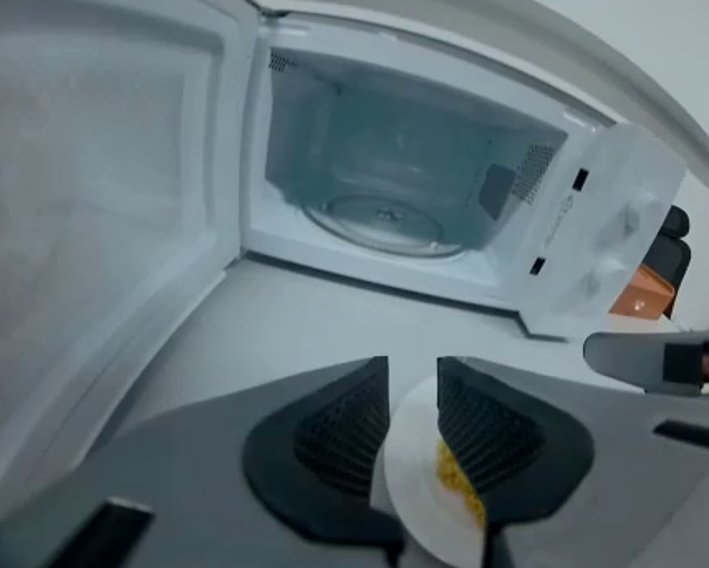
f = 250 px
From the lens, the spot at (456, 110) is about 32.0 centimeters away.
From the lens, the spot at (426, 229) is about 34.7 centimeters away.
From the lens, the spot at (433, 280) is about 26.1 centimeters away.
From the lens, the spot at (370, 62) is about 15.2 centimeters away.
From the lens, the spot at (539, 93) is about 13.1 centimeters away.
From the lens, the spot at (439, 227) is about 36.1 centimeters away.
